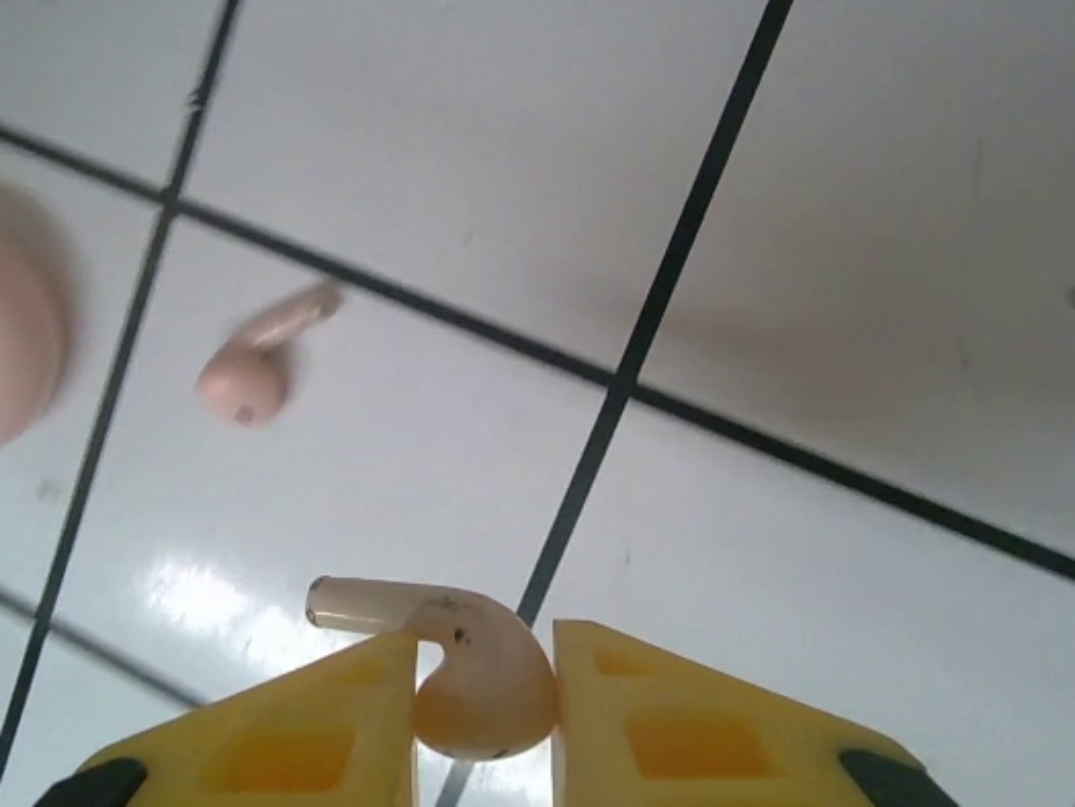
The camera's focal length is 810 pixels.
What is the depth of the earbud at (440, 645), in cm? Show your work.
Real size ~ 2.5 cm
Opposite edges: (378, 579), (533, 746)
Apparent size = sqrt((533 - 378)**2 + (746 - 579)**2) = 228 px
Distance = focal length * real size / apparent size = 810 * 2.5 / 228 = 8.9 cm
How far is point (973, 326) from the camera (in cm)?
13.4
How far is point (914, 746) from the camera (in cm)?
14.2
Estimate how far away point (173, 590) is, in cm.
17.5
